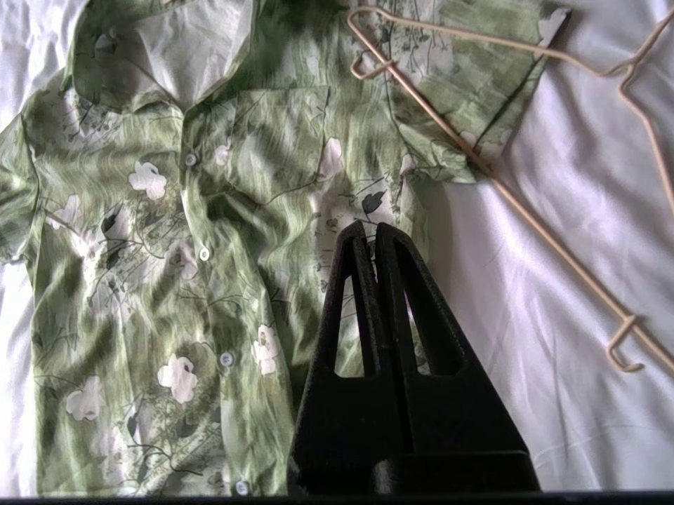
Could you tell me how far apart pixel (83, 169) and pixel (136, 41) really are? Measure in centimetres. Answer in JSON. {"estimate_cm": 15.8}
i need the depth for pixel (136, 41)
Measure in centimetres. Answer in JSON. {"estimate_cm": 50.8}
distance camera pixel (625, 431)
Measure in centimetres. Answer in JSON. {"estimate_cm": 28.1}
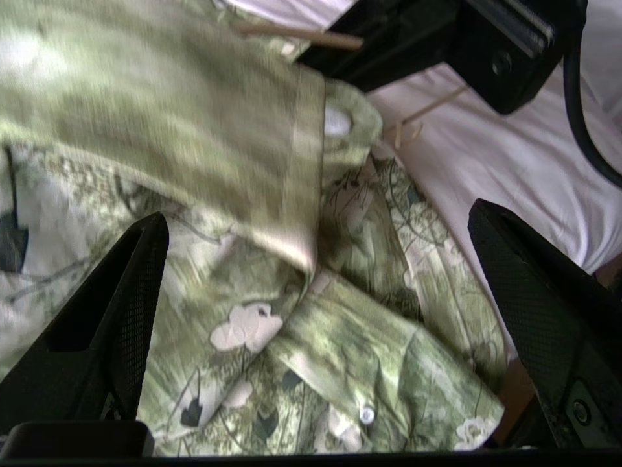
Could you tell me how far apart pixel (348, 432) and pixel (352, 298) really are? Measure in centimetres. Answer in JSON. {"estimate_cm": 10.5}
i need the depth for pixel (414, 434)
Measure in centimetres. Answer in JSON. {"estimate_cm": 34.8}
distance camera pixel (348, 432)
Measure in centimetres. Answer in JSON. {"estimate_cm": 33.1}
